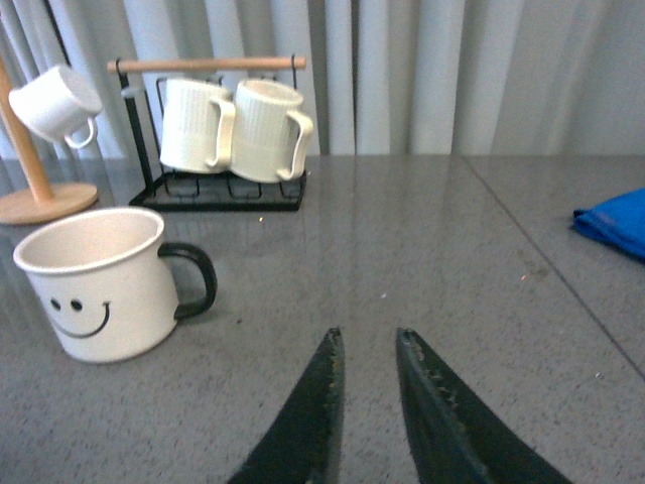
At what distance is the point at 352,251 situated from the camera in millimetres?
409

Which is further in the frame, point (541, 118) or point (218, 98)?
point (541, 118)

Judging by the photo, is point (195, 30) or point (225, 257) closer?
point (225, 257)

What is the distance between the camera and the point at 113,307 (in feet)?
0.851

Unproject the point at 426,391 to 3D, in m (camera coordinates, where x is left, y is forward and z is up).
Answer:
(-0.020, 0.075, -0.027)

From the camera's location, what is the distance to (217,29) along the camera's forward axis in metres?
0.625

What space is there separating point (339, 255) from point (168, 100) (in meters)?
0.255

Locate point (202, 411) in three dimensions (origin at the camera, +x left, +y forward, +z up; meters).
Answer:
(0.076, 0.252, -0.104)

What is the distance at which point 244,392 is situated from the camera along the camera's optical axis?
264 millimetres

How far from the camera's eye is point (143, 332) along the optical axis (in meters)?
0.283

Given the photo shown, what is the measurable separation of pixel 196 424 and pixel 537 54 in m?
0.723

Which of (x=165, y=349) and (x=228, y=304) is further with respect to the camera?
(x=228, y=304)

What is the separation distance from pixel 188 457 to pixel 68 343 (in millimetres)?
123

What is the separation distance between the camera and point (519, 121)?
70.3 centimetres

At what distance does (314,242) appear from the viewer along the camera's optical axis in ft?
1.402

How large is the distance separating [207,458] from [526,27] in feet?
2.365

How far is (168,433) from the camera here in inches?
9.45

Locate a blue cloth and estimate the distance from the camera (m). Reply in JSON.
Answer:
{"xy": [614, 223], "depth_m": 0.401}
